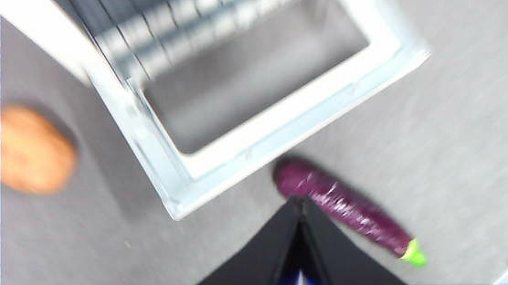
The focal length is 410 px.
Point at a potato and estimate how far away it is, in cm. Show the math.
Pixel: (39, 159)
Opposite edges: (39, 113), (39, 193)
Apparent size = 193 − 113 = 80 px
True size ≈ 7.3 cm
Depth = focal length × true size / apparent size = 410 × 7.3 / 80 = 37.4 cm
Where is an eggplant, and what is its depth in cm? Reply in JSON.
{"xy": [297, 177], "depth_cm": 40.1}
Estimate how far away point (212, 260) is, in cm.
40.7
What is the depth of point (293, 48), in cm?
46.3
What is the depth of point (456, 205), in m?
0.445
